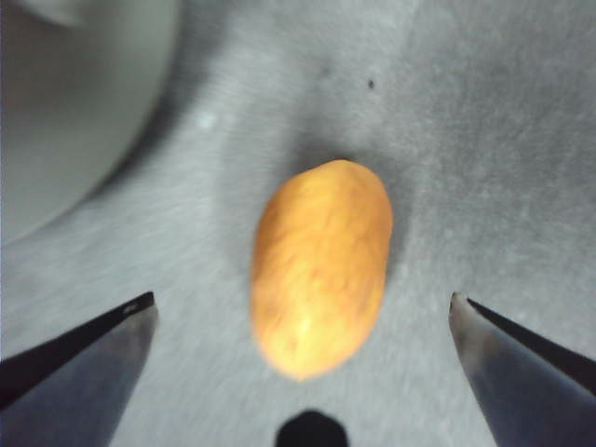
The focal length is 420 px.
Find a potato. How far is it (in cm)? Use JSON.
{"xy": [320, 265], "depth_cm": 15.6}
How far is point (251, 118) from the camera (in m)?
0.220
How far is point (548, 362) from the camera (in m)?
0.090
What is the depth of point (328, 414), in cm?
21.6
